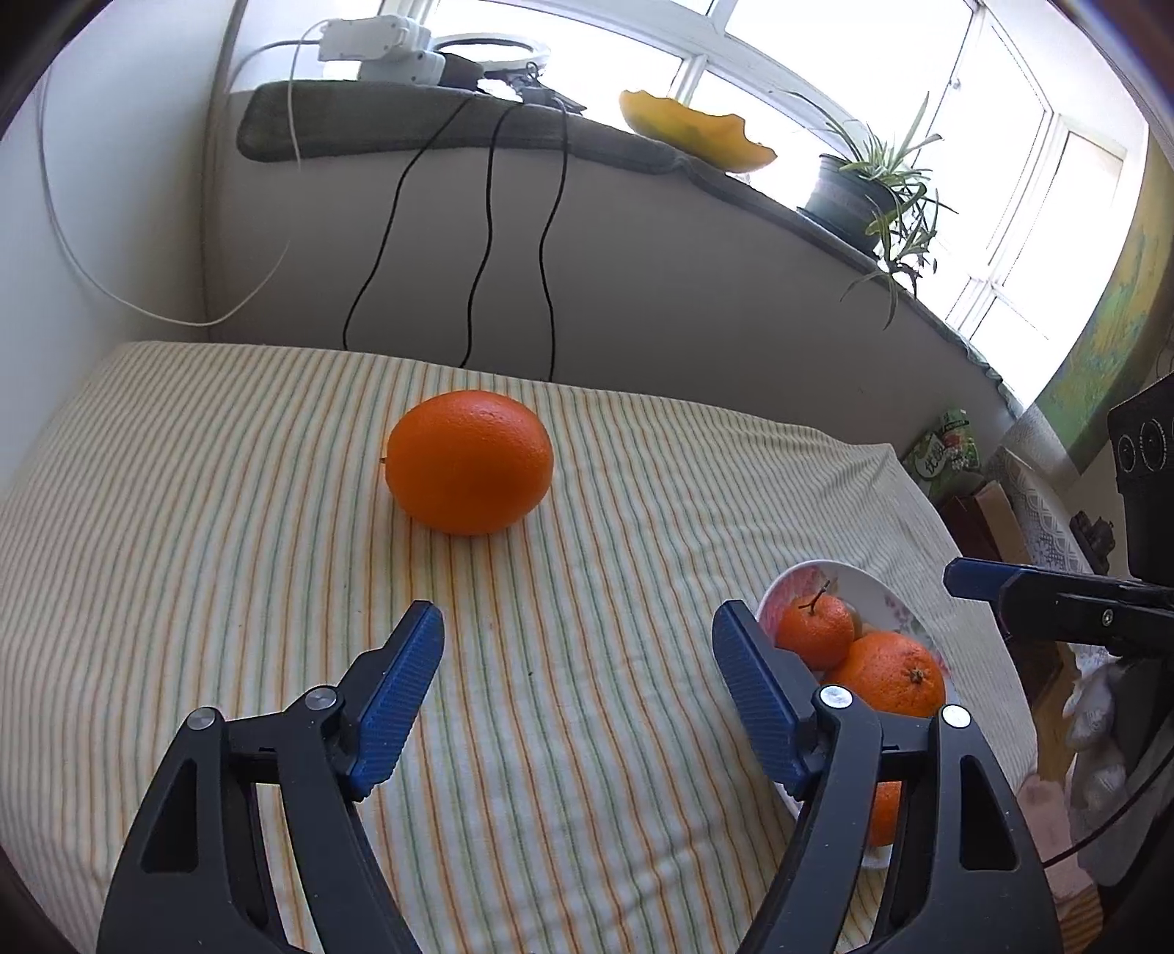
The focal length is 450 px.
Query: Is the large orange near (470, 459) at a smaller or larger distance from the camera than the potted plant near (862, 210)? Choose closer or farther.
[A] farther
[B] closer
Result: [B] closer
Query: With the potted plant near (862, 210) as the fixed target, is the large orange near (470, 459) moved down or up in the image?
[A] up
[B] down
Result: [A] up
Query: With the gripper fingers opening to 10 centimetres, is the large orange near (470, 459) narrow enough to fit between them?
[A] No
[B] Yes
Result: [B] Yes
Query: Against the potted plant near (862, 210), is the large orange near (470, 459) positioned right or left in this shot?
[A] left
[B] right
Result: [A] left
